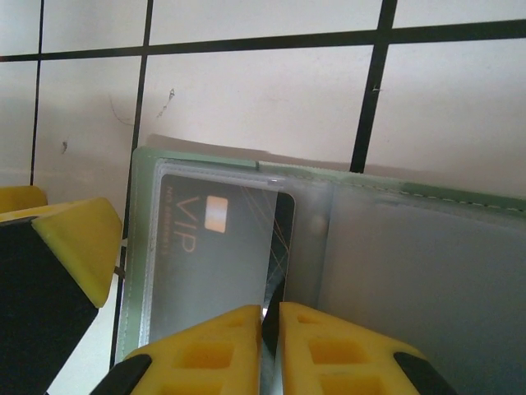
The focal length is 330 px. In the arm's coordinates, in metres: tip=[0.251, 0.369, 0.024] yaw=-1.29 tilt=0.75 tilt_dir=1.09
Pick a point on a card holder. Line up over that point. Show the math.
Card holder: at (427, 247)
Going straight down, the gripper lands at: (281, 314)
Error right in the picture ≈ 0.041 m
Error up in the picture ≈ 0.022 m
Picture right, in the arm's axes = (cos(yaw), sin(yaw)) = (cos(-1.29), sin(-1.29)) = (0.277, -0.961)
Picture up, in the arm's axes = (-sin(yaw), cos(yaw)) = (0.961, 0.277)
Move = error right × picture right + error up × picture up = 0.041 × (0.277, -0.961) + 0.022 × (0.961, 0.277) = (0.032, -0.033) m
Goal = tip + move = (0.251, 0.369) + (0.032, -0.033) = (0.283, 0.336) m
Length of the move = √(0.032² + (-0.033)²) = 0.046 m
Already lined up (within 0.02 m)? 0.046 ≥ 0.02, so no
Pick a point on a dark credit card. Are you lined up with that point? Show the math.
Dark credit card: at (218, 255)
Going straight down, the gripper lands at: (281, 314)
Error right in the picture ≈ -0.025 m
Error up in the picture ≈ 0.017 m
Picture right, in the arm's axes = (cos(yaw), sin(yaw)) = (cos(-1.29), sin(-1.29)) = (0.277, -0.961)
Picture up, in the arm's axes = (-sin(yaw), cos(yaw)) = (0.961, 0.277)
Move = error right × picture right + error up × picture up = -0.025 × (0.277, -0.961) + 0.017 × (0.961, 0.277) = (0.009, 0.029) m
Goal = tip + move = (0.251, 0.369) + (0.009, 0.029) = (0.260, 0.398) m
Length of the move = √(0.009² + 0.029²) = 0.030 m
Lined up (within 0.02 m)? 0.030 ≥ 0.02, so no
